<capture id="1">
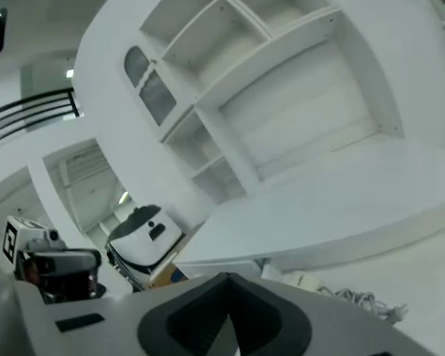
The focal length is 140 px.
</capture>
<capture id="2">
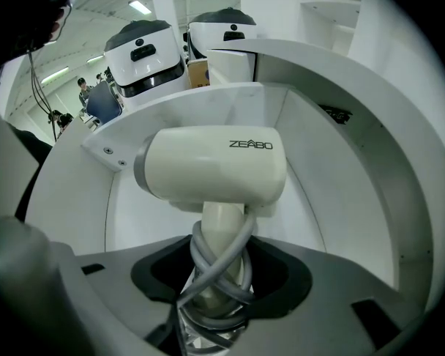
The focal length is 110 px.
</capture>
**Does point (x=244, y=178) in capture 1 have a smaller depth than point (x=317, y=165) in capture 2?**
No.

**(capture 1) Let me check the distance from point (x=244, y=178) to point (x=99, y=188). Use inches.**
Roughly 141.7 in.

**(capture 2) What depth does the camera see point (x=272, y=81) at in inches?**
Roughly 4.0 in.

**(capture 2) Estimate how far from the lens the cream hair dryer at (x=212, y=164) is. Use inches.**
Roughly 3.2 in.

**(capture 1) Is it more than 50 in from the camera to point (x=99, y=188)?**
Yes.

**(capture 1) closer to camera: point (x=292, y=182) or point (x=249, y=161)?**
Point (x=292, y=182).

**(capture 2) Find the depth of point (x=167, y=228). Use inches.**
Roughly 4.5 in.

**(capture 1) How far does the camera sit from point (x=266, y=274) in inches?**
Roughly 10.8 in.

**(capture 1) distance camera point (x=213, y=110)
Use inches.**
Roughly 28.8 in.

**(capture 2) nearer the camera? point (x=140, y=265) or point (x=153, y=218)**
Point (x=140, y=265).

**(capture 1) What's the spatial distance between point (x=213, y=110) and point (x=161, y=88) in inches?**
Roughly 11.3 in.

